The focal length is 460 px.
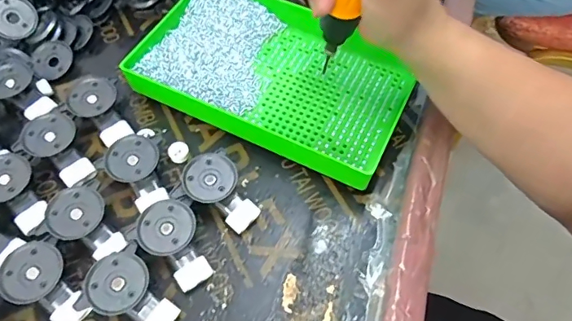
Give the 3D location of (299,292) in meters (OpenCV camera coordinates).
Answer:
(0.010, 0.101, 0.351)

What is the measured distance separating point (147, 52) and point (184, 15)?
0.199 ft

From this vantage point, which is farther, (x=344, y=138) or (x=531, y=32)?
(x=531, y=32)

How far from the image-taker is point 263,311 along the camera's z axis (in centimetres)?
34.2

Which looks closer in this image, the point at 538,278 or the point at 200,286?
the point at 200,286

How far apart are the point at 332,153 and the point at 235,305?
0.493ft

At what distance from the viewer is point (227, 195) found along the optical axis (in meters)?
0.365

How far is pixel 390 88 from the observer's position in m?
0.436

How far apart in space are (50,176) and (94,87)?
0.290 feet

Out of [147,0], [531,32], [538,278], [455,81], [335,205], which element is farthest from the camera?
[538,278]

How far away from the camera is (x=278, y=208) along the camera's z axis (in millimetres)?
385

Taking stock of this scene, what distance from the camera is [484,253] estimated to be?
3.602ft

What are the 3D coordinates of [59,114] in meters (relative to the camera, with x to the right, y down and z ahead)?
(-0.196, -0.040, 0.394)

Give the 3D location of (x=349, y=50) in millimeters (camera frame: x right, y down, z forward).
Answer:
(63, -108, 452)

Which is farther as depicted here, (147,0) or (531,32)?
(531,32)

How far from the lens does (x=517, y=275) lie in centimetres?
101.9

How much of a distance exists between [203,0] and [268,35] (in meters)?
0.076

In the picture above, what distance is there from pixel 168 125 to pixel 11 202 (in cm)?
14.2

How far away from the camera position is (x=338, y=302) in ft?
1.139

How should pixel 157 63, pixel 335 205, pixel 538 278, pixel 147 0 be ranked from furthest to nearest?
pixel 538 278 > pixel 147 0 > pixel 157 63 > pixel 335 205

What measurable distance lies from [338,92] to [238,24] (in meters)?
0.124

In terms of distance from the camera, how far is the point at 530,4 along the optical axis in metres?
0.863

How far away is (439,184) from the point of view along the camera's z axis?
39.2 centimetres
